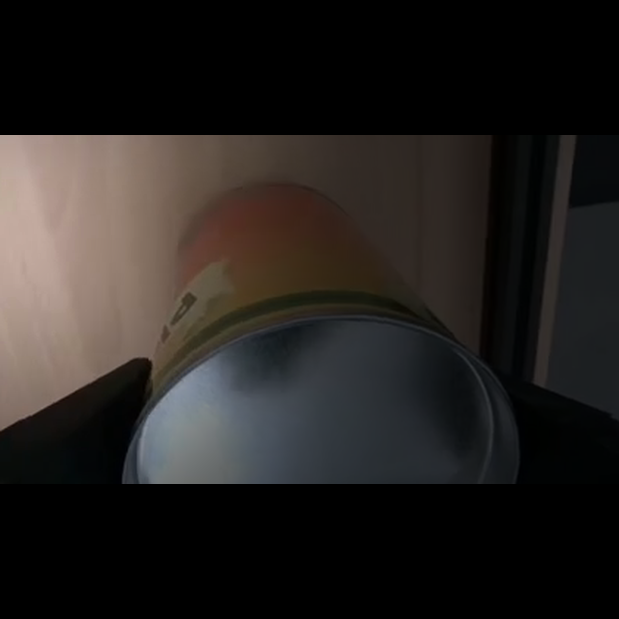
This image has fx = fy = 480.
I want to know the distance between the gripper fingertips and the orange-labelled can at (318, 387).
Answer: The Euclidean distance from the gripper fingertips to the orange-labelled can at (318, 387) is 2.5 centimetres.
